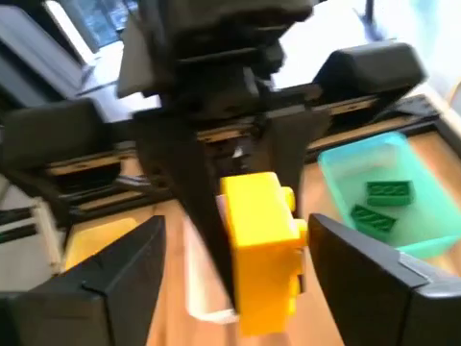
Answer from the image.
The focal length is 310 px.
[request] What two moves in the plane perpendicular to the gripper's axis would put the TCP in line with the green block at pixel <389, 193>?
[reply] 26.0 centimeters right; 13.6 centimeters down
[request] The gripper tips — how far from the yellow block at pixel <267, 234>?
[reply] roughly 1.0 centimeters
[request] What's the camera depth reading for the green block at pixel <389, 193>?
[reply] roughly 46.8 centimeters
